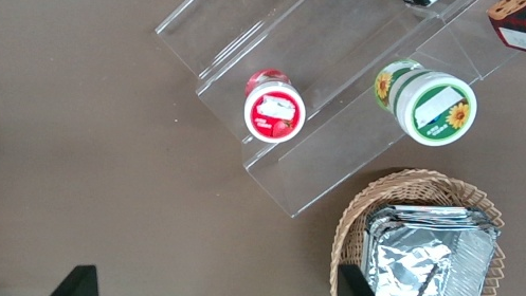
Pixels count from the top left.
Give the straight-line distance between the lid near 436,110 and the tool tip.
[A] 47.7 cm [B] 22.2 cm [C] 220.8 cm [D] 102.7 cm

[B]

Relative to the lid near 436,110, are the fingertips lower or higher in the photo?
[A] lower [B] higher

[A]

